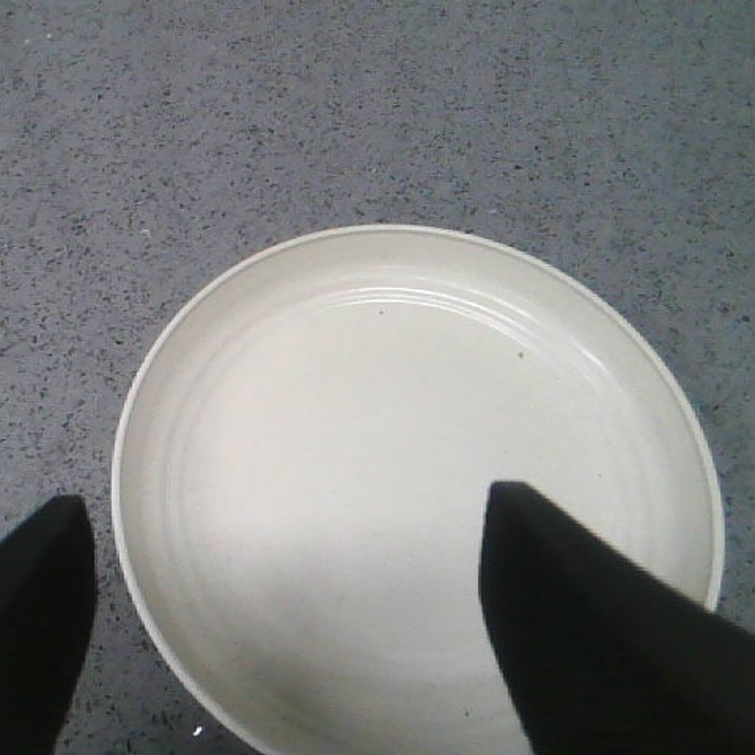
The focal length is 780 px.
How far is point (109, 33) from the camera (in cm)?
41.9
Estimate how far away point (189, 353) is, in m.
0.29
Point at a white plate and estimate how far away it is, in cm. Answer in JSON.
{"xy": [326, 412], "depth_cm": 29.2}
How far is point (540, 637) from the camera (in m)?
0.10
